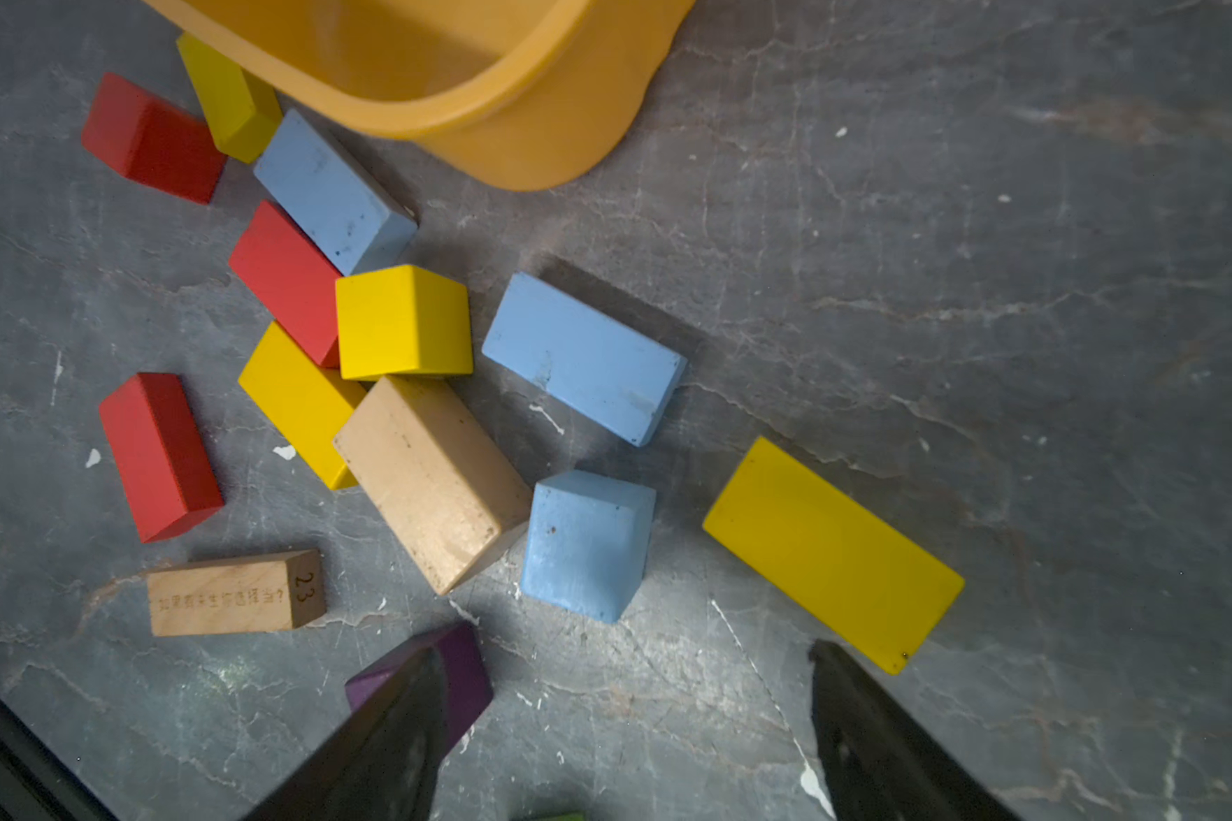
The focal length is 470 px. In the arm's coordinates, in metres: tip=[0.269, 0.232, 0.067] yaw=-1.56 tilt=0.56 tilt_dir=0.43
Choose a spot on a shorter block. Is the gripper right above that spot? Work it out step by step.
Shorter block: pixel (591, 519)
Where the gripper would land: (672, 576)
Error right in the picture ≈ -0.017 m
Error up in the picture ≈ 0.021 m
Picture right, in the arm's axes = (cos(yaw), sin(yaw)) = (cos(-1.56), sin(-1.56)) = (0.011, -1.000)
Picture up, in the arm's axes = (-sin(yaw), cos(yaw)) = (1.000, 0.011)
Move = error right × picture right + error up × picture up = -0.017 × (0.011, -1.000) + 0.021 × (1.000, 0.011) = (0.021, 0.017) m
Target = tip + move = (0.269, 0.232) + (0.021, 0.017) = (0.290, 0.249) m
Length of the move = √(0.021² + 0.017²) = 0.027 m
Lined up (within 0.02 m)? 0.027 ≥ 0.02, so no
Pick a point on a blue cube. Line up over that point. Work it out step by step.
Blue cube: pixel (586, 359)
Where the gripper would land: (672, 576)
Error right in the picture ≈ -0.023 m
Error up in the picture ≈ 0.063 m
Picture right, in the arm's axes = (cos(yaw), sin(yaw)) = (cos(-1.56), sin(-1.56)) = (0.011, -1.000)
Picture up, in the arm's axes = (-sin(yaw), cos(yaw)) = (1.000, 0.011)
Move = error right × picture right + error up × picture up = -0.023 × (0.011, -1.000) + 0.063 × (1.000, 0.011) = (0.063, 0.024) m
Target = tip + move = (0.269, 0.232) + (0.063, 0.024) = (0.332, 0.256) m
Length of the move = √(0.063² + 0.024²) = 0.067 m
Lined up before the move (within 0.02 m)? 0.067 ≥ 0.02, so no
